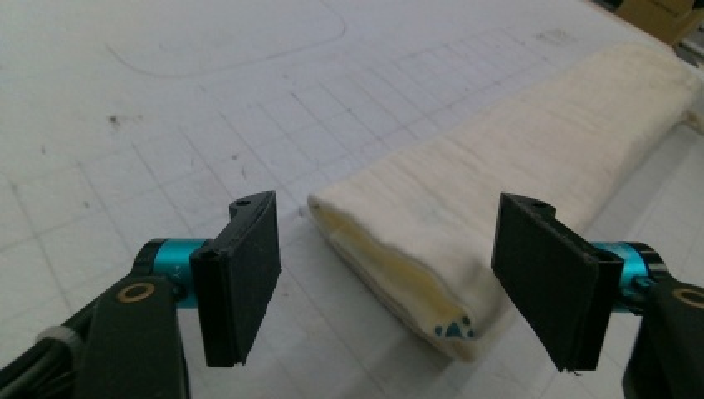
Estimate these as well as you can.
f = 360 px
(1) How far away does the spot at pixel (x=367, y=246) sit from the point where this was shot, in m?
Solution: Close to 0.110 m.
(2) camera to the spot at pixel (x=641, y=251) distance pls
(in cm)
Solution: About 7.6 cm from the camera.
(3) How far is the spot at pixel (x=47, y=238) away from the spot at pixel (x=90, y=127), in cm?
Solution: Estimated: 5.3 cm.
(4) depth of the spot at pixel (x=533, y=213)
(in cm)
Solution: About 8.5 cm from the camera.
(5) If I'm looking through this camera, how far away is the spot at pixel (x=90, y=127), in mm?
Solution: The spot at pixel (x=90, y=127) sits about 145 mm away.
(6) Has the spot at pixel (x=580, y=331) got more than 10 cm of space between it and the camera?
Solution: no
